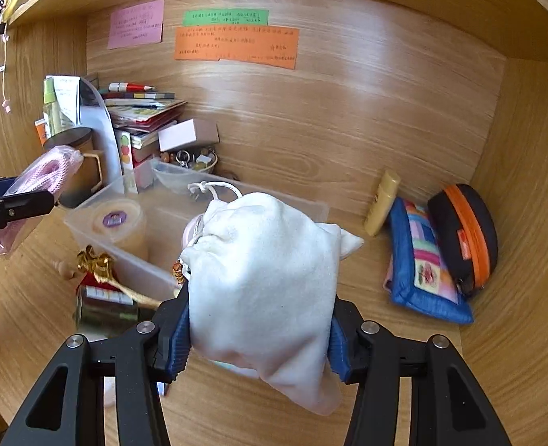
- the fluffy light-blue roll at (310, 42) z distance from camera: not in the image
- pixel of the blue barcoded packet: can't see any blue barcoded packet
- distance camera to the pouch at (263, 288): 82 mm
